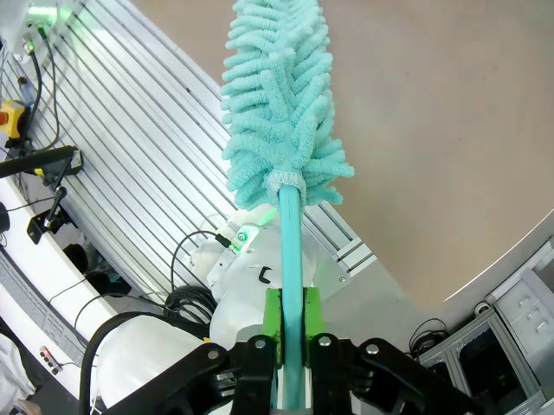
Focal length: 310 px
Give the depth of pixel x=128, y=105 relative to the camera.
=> about 0.536 m
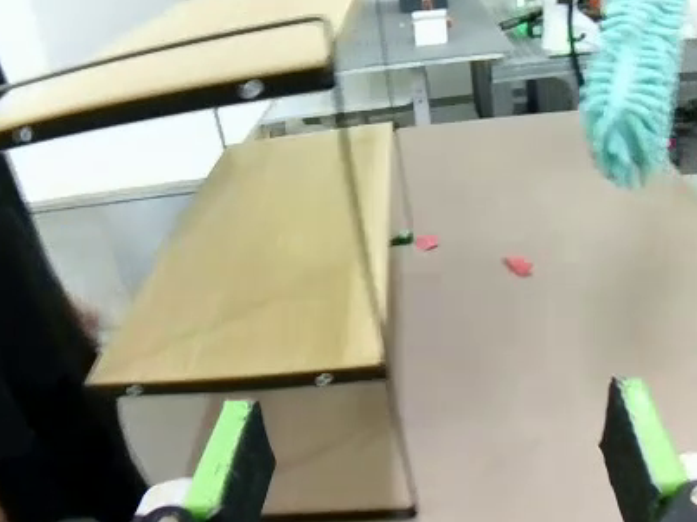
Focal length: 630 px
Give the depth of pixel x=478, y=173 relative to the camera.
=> about 0.905 m
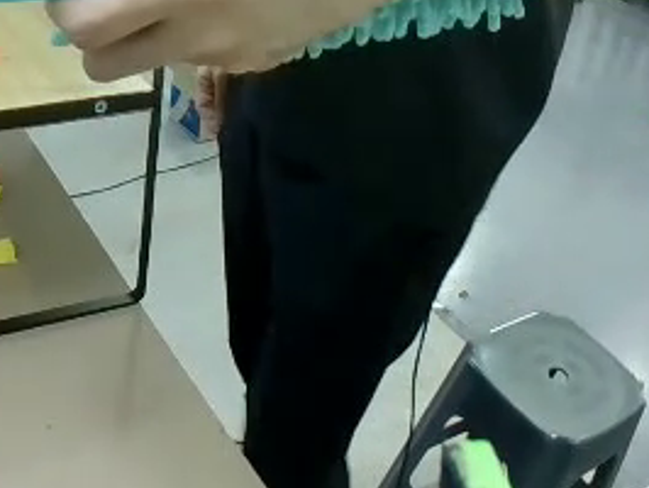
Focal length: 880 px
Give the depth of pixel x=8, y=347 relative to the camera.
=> about 0.530 m
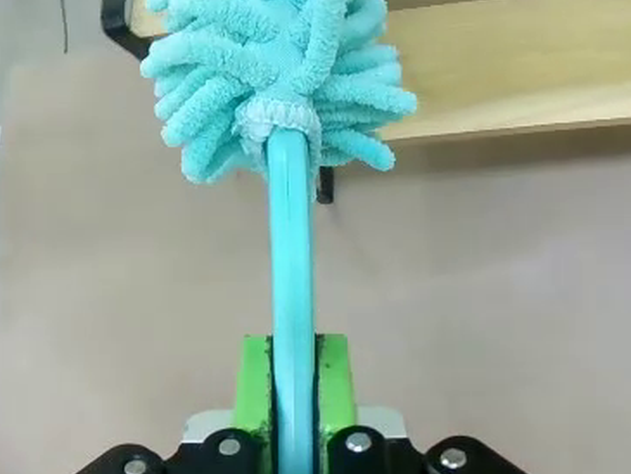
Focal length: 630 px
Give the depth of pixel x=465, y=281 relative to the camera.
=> about 0.534 m
